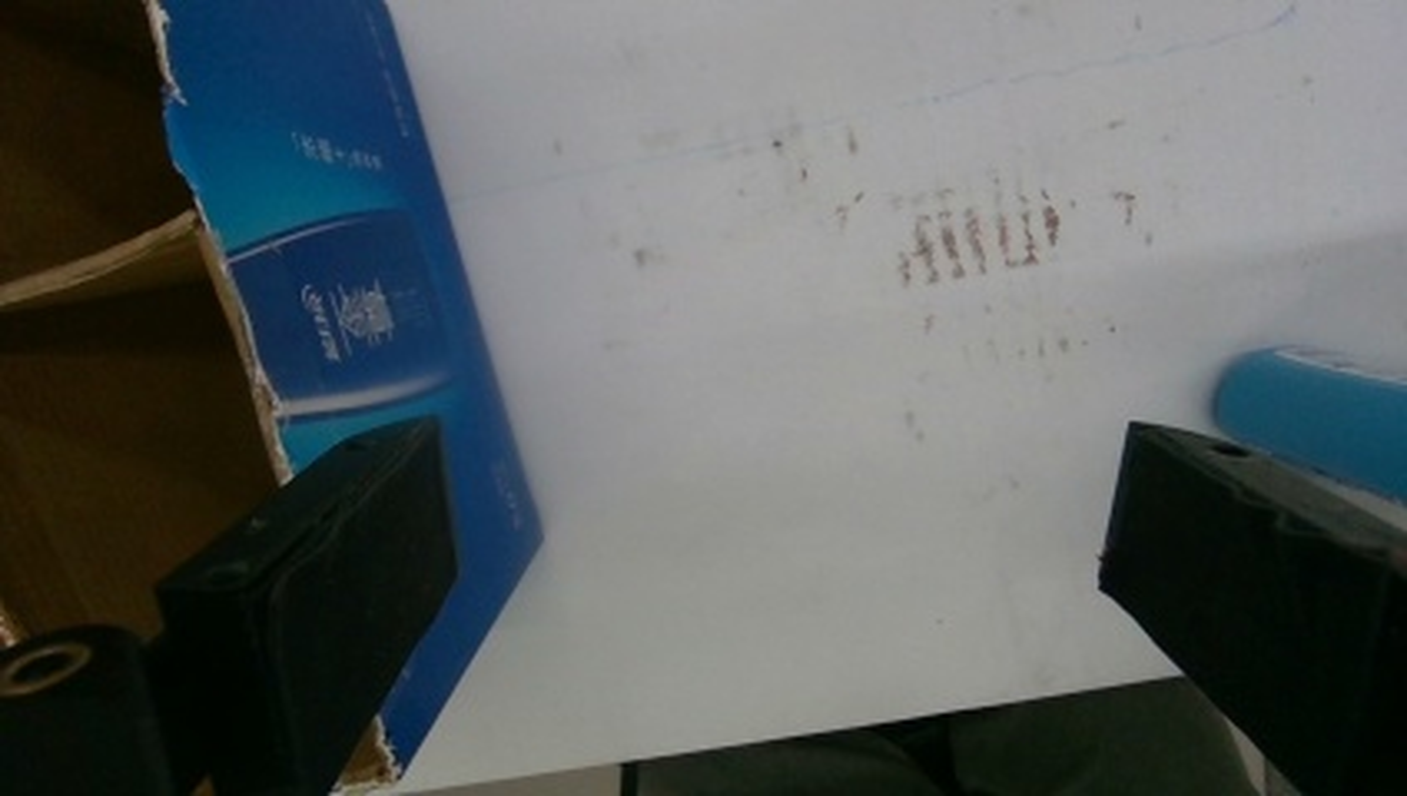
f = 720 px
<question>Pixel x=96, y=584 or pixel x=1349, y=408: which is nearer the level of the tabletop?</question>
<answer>pixel x=1349, y=408</answer>
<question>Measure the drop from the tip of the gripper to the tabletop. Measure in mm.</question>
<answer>217 millimeters</answer>
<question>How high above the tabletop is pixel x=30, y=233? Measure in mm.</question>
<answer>97 millimeters</answer>
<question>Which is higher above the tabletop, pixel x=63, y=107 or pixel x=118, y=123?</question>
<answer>pixel x=63, y=107</answer>
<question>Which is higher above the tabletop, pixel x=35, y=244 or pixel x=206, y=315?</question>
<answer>pixel x=35, y=244</answer>
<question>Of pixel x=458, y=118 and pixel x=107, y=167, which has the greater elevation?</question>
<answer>pixel x=107, y=167</answer>
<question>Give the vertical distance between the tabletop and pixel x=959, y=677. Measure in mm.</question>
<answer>0 millimeters</answer>
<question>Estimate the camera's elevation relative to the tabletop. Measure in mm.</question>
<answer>326 millimeters</answer>
